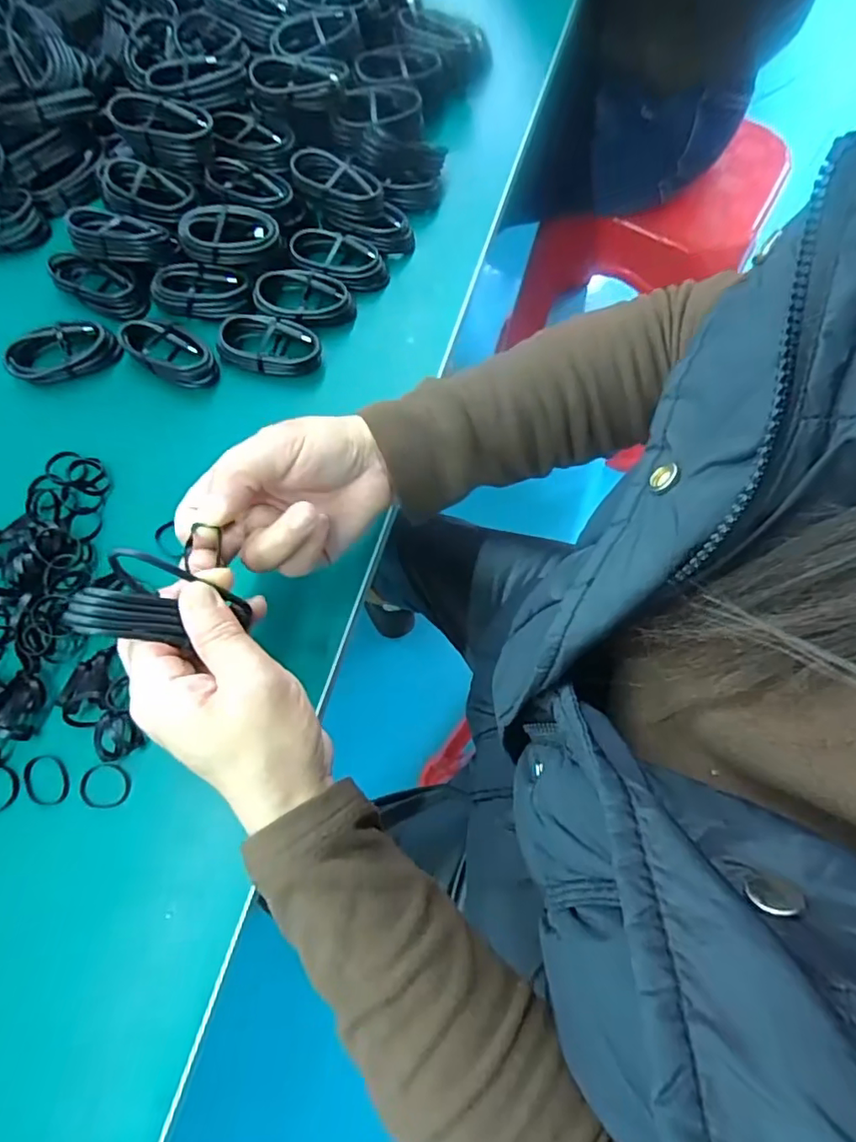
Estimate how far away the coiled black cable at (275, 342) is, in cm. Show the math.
Edges: (218, 334), (321, 360)
Physical span ≈ 7.7 cm
Span in pixels = √((321 - 218)² + (360 - 334)²) = 106 px
Focal length ≈ 580 px
Depth = focal length × physical span / span in pixels = 580 × 7.7 / 106 = 42.1 cm
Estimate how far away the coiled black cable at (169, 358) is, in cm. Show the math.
Edges: (124, 324), (214, 386)
Physical span ≈ 7.9 cm
Span in pixels = √((214 - 124)² + (386 - 324)²) = 109 px
Depth = focal length × physical span / span in pixels = 580 × 7.9 / 109 = 42.0 cm
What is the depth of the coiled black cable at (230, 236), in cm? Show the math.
Edges: (178, 233), (282, 239)
Physical span ≈ 7.6 cm
Span in pixels = √((282 - 178)² + (239 - 233)²) = 104 px
Depth = focal length × physical span / span in pixels = 580 × 7.6 / 104 = 42.4 cm
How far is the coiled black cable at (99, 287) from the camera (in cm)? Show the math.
Edges: (47, 263), (150, 308)
Physical span ≈ 8.3 cm
Span in pixels = √((150 - 47)² + (308 - 263)²) = 112 px
Depth = focal length × physical span / span in pixels = 580 × 8.3 / 112 = 43.0 cm
